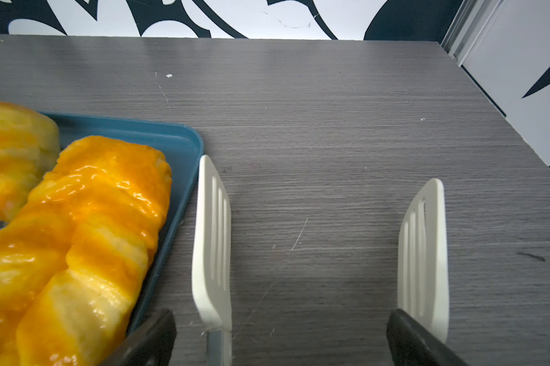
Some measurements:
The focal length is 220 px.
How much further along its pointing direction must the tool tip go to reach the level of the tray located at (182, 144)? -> About 5.7 in along the axis.
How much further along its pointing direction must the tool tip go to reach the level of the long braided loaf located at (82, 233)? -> About 1.5 in along the axis.
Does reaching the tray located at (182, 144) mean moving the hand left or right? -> Should be left.
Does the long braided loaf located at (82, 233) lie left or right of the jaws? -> Left!
